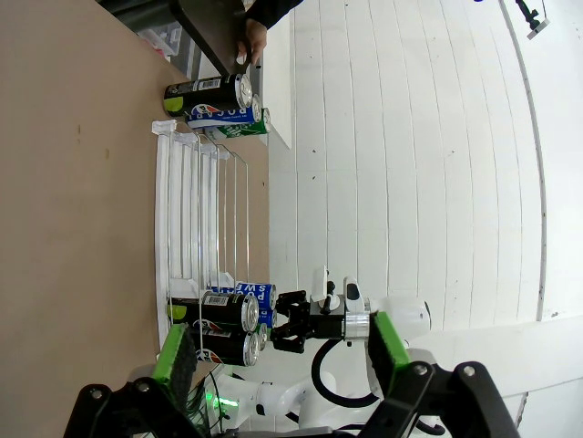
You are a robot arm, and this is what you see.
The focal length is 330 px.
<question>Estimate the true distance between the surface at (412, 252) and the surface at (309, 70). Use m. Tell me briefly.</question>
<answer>About 1.43 meters.</answer>
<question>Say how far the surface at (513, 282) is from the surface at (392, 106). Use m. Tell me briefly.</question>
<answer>roughly 1.48 meters</answer>
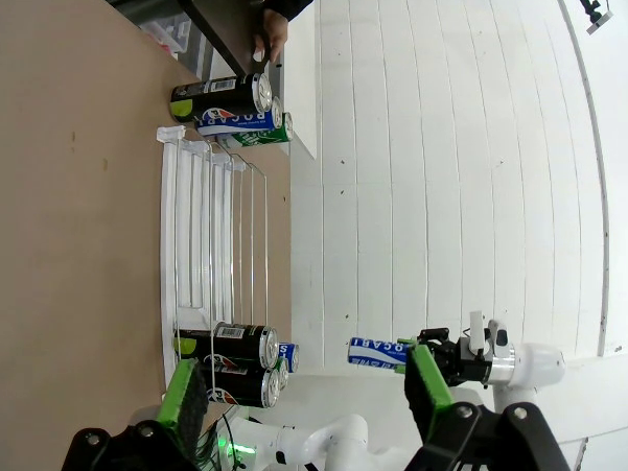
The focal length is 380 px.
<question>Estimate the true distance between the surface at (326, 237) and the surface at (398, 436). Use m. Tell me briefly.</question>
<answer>About 1.26 meters.</answer>
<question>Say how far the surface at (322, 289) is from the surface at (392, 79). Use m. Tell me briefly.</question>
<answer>roughly 1.33 meters</answer>
